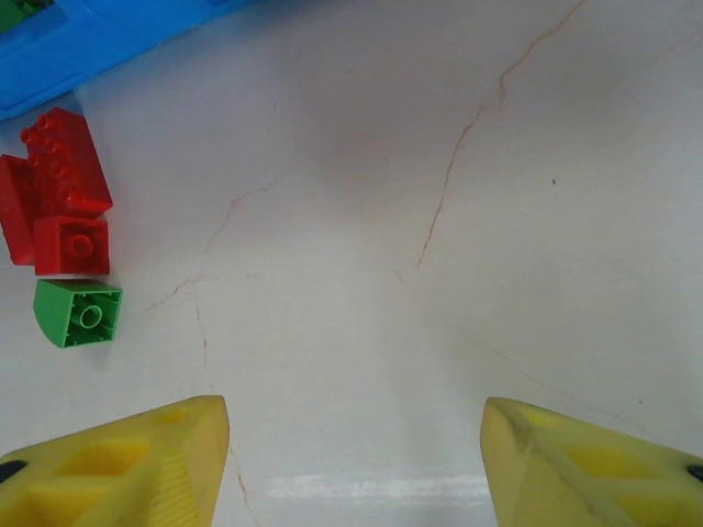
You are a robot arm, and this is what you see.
Q: Which way must the camera pan, right or left, for the small green studded plastic brick at (77, 312) to leave the frame without ever passing the middle?
A: right
Q: Which word, right or left, makes 'the small green studded plastic brick at (77, 312) is not to the ___ of the gripper' false from the camera's view?
A: left
Q: Which side should I shove the small red lego at (71, 246) from, right or left, so it slides out of the frame across the more distant side edge?
A: left
Q: If I nudge the small red lego at (71, 246) horizontally to increase its separation from the gripper, does it move right or left?
A: left
